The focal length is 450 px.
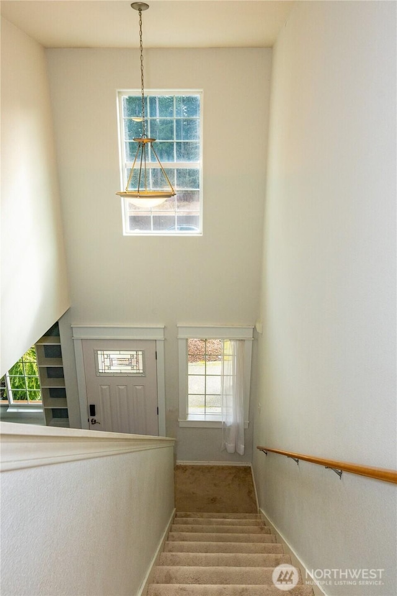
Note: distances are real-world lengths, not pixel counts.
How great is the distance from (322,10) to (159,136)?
8.96 ft

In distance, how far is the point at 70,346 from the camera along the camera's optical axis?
5.79 metres

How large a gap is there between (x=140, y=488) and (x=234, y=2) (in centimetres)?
375

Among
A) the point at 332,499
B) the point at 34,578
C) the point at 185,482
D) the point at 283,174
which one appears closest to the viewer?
the point at 34,578

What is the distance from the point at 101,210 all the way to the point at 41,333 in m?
1.55

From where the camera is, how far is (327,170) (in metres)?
2.51

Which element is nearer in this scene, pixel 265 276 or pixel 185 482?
pixel 265 276

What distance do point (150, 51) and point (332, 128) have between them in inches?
122

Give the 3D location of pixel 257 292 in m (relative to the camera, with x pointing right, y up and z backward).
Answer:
(0.72, 0.06, -5.48)

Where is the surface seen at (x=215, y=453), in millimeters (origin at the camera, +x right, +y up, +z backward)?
(237, -2156, -6219)

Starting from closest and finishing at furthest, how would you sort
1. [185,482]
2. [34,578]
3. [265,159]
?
[34,578]
[265,159]
[185,482]

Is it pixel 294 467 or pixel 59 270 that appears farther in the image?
pixel 59 270

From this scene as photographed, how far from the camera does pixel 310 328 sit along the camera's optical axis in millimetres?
2885

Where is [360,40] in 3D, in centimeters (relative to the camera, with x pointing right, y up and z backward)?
(72, 114, -198)

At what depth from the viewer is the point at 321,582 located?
7.83 ft

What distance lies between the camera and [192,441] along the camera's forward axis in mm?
6188

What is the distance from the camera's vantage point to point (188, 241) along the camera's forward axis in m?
5.33

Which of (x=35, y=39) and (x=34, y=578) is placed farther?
(x=35, y=39)

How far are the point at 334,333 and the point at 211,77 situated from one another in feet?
11.6

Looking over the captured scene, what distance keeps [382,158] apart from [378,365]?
803 millimetres

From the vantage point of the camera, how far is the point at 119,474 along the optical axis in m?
2.32

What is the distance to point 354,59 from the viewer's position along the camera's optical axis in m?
2.05

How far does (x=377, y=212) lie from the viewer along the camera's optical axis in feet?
5.78
